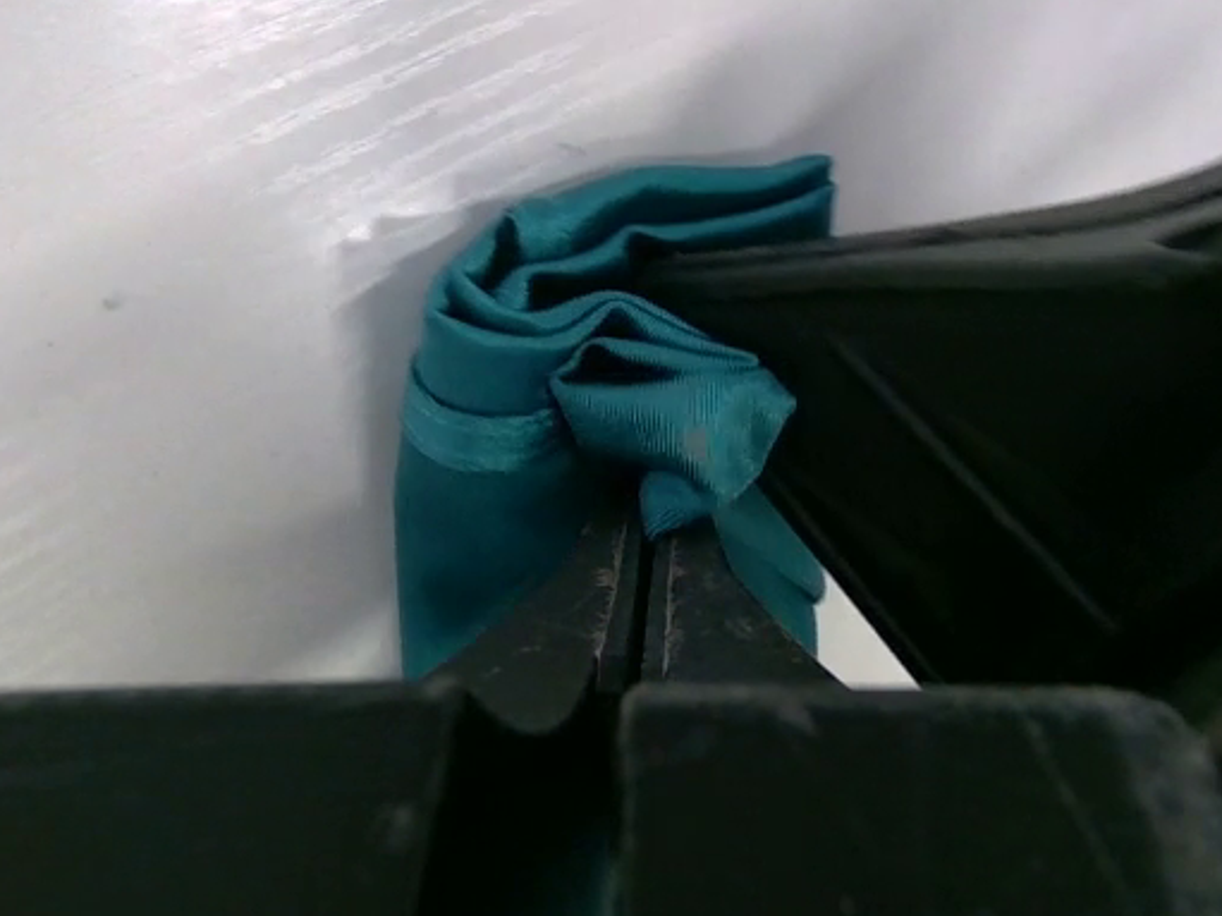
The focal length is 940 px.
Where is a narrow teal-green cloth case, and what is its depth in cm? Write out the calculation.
Position in the image: (555, 383)
Edges: (403, 428), (792, 405)
Size in pixels = √((792 - 403)² + (428 - 405)²) = 390 px
Real size ≈ 5.3 cm
Distance = focal length × real size / size in pixels = 940 × 5.3 / 390 = 12.8 cm
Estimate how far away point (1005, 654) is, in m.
0.114
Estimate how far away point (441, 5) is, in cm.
11.9
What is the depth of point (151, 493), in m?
0.120
